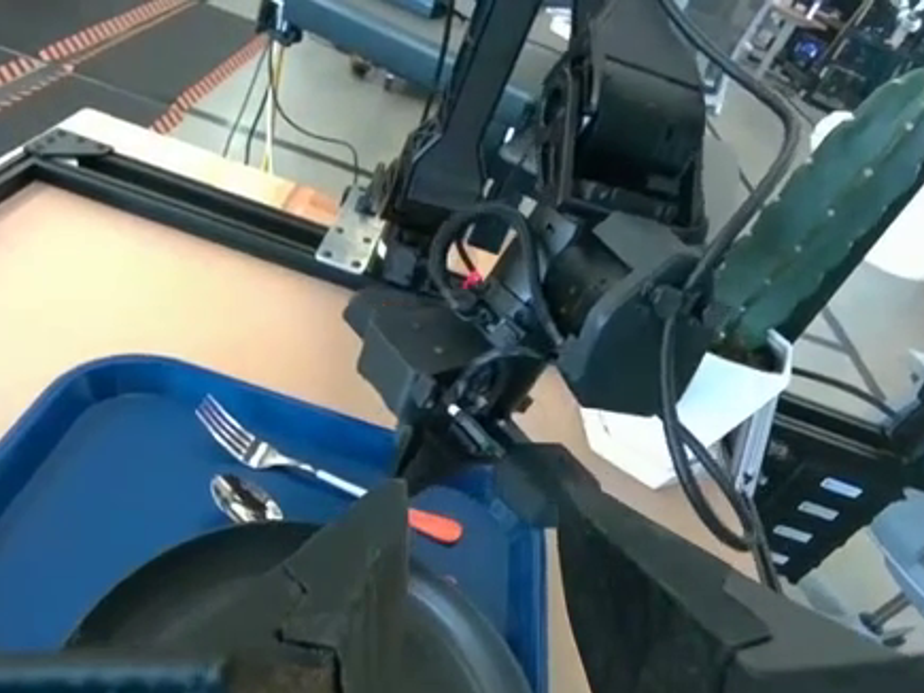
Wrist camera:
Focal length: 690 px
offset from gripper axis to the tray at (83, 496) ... left: 24 cm and down: 17 cm
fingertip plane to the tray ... 32 cm
